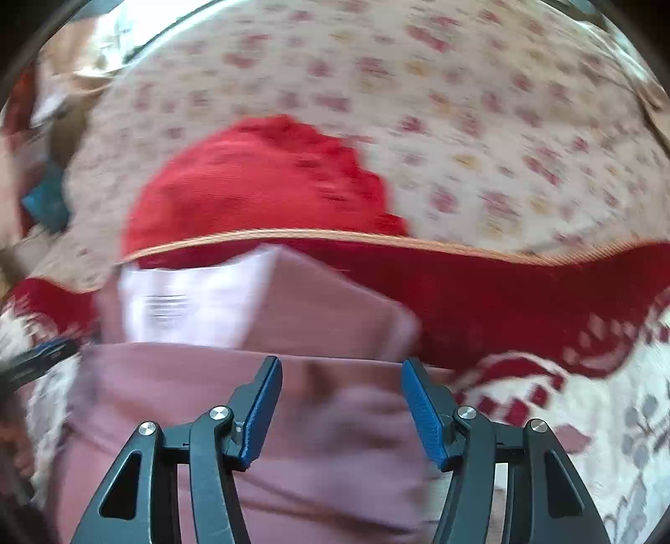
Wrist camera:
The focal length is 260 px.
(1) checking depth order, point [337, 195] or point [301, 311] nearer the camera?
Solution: point [301, 311]
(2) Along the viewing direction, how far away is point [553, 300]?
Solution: 20.3 cm
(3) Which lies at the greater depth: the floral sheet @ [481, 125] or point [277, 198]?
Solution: the floral sheet @ [481, 125]
